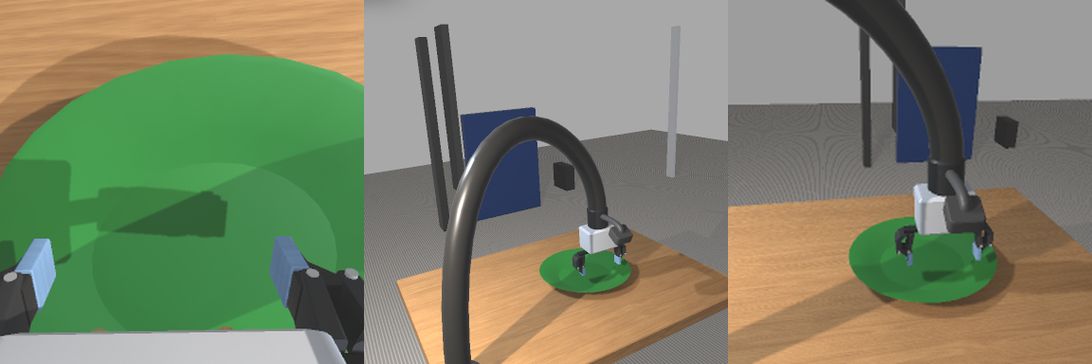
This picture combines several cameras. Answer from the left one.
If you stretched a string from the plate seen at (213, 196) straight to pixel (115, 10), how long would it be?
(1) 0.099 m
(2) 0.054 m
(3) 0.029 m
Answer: 1
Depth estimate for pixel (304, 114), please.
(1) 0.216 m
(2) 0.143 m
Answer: 2
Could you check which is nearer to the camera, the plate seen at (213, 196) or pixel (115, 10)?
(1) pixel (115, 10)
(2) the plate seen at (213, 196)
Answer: 1
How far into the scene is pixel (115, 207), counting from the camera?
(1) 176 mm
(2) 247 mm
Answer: 1
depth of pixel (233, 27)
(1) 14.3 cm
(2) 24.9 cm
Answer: 1
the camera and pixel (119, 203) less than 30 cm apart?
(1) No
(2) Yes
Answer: 2
